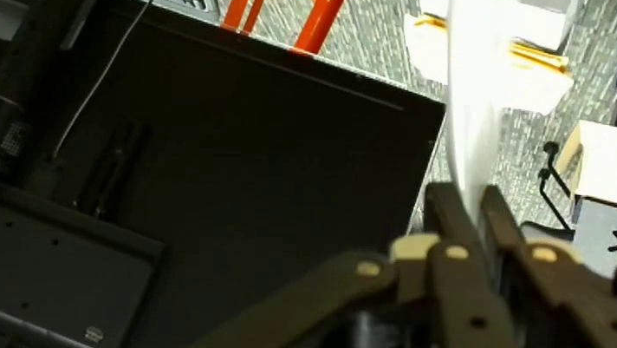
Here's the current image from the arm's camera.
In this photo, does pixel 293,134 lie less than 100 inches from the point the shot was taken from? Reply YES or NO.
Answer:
YES
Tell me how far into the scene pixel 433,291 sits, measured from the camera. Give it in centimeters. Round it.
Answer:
11
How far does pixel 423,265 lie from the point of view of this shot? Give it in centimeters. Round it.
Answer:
13
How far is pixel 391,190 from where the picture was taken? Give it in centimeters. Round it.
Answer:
97
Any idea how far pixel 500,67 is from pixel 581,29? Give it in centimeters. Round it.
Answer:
222
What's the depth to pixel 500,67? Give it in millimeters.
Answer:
151
